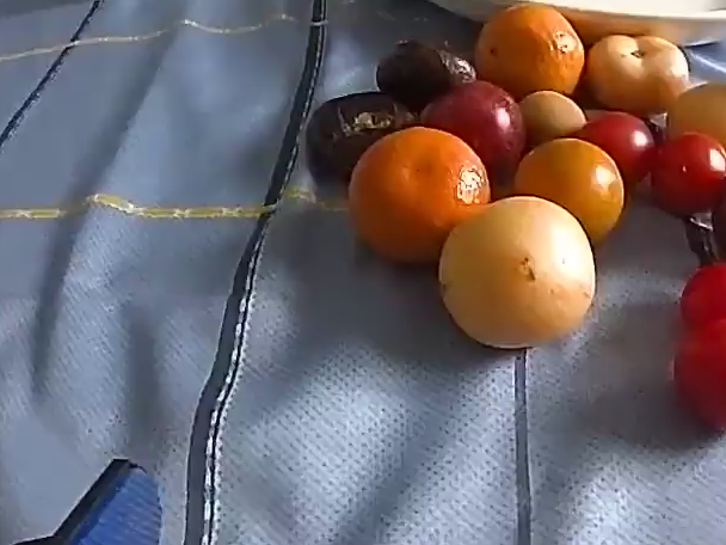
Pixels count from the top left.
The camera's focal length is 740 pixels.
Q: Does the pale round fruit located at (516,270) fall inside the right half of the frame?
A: yes
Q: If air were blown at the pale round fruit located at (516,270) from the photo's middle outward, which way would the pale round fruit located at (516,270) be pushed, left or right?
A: right
